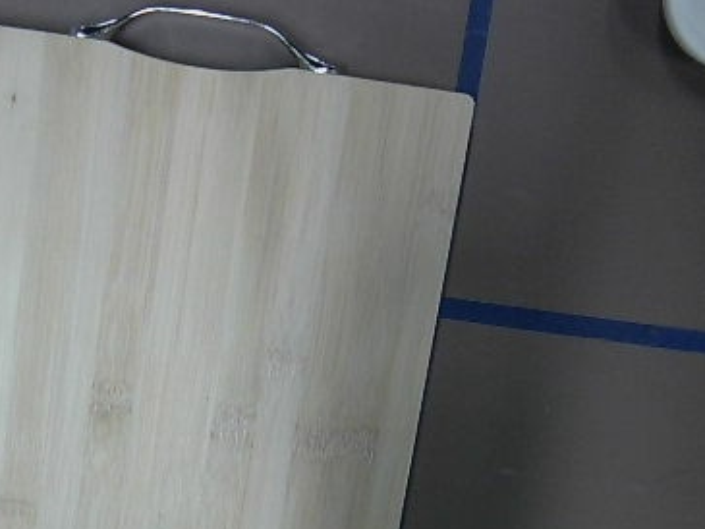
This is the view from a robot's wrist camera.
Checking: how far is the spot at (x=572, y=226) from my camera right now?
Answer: 41.0 cm, roughly.
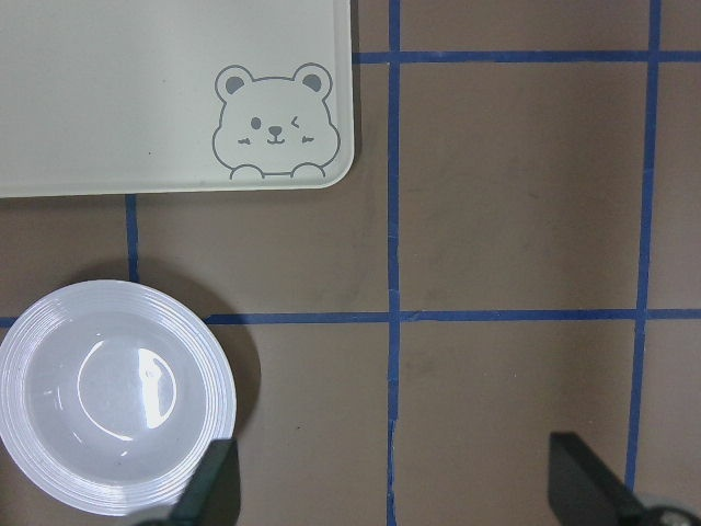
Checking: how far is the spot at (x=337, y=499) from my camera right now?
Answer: 50.5 cm, roughly.
